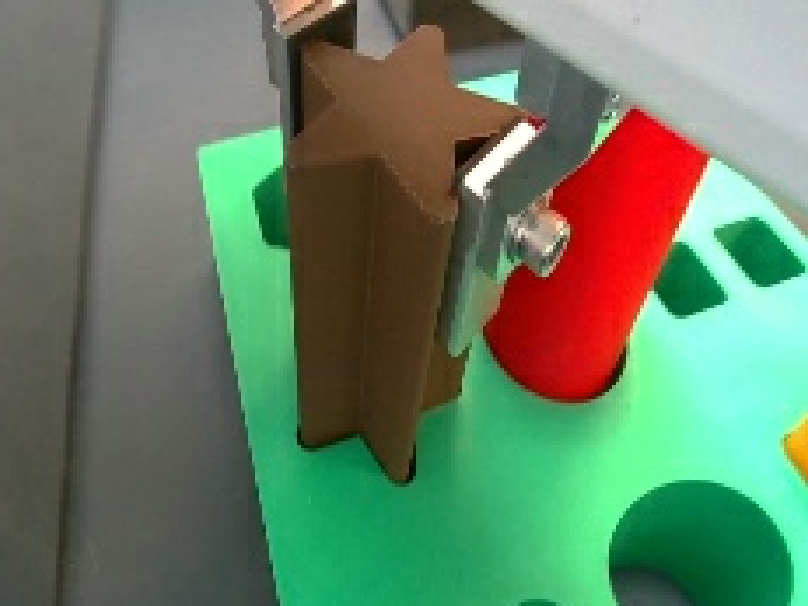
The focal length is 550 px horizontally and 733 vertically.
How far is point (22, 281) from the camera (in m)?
0.239
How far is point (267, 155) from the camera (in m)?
0.244
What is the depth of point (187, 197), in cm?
30.7
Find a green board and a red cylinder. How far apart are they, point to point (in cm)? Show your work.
Green board: at (470, 600), depth ~ 15.1 cm
Red cylinder: at (564, 334), depth ~ 16.6 cm
Difference in the image plane ~ 6.4 cm
Depth difference = 16.6 - 15.1 = 1.5 cm
Straight-line distance = sqrt(difference in the image plane**2 + depth difference**2) = sqrt(6.4**2 + 1.5**2) = 6.6 cm
